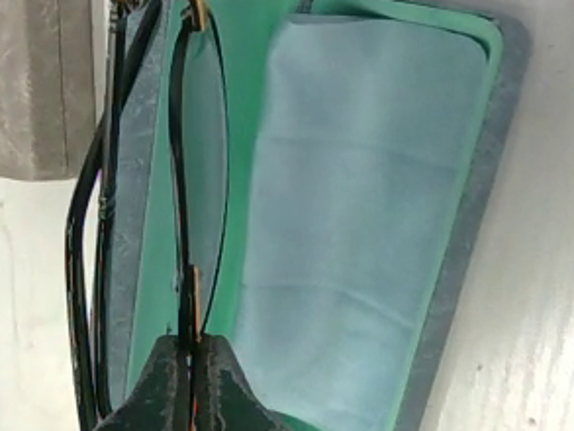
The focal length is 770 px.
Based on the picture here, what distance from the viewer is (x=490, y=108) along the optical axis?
0.668 ft

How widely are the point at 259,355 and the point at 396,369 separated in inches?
1.95

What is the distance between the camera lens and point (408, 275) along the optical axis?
9.31 inches

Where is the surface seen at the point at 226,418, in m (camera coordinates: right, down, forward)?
(-0.008, 0.026, 0.098)

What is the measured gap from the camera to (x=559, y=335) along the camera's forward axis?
21.3 cm

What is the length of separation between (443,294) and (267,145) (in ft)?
0.225

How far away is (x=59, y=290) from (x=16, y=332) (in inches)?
2.31

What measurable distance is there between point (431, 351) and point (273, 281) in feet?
0.183

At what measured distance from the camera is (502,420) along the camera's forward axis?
0.227 m

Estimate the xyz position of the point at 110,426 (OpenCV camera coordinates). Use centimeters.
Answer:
(-2.2, 2.7, 9.4)

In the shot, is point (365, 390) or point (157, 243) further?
point (365, 390)

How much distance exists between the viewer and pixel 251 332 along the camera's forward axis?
0.855 feet

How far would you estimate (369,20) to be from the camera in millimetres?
225

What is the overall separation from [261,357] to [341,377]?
2.8 cm

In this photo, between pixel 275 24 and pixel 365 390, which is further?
pixel 365 390

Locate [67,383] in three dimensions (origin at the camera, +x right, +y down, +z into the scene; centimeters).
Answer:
(-11.5, 8.8, 38.8)

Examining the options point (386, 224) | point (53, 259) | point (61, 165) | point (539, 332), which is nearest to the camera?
point (539, 332)

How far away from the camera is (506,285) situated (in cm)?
22.1

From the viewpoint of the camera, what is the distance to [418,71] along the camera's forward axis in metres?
0.224

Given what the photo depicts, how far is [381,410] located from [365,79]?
0.104 meters

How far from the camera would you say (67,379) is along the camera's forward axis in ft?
1.266

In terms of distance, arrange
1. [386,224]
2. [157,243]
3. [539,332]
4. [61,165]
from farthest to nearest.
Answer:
[61,165] → [386,224] → [539,332] → [157,243]
